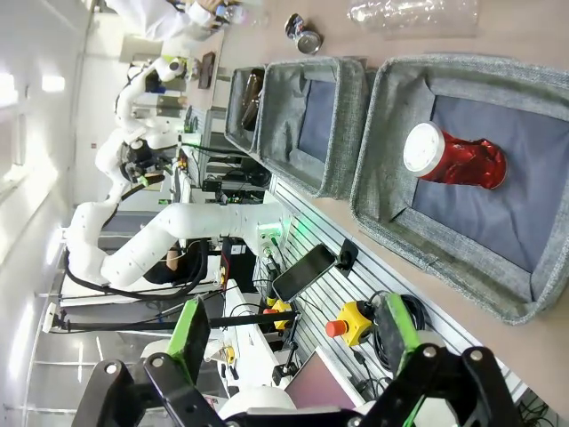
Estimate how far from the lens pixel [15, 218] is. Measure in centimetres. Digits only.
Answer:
251.4
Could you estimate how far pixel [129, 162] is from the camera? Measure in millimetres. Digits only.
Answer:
999
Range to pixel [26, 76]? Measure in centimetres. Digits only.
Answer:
236.2
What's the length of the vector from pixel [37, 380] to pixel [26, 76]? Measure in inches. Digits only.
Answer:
125.0
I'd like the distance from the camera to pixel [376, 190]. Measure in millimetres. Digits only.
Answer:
437
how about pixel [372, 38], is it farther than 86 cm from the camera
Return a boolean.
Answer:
false
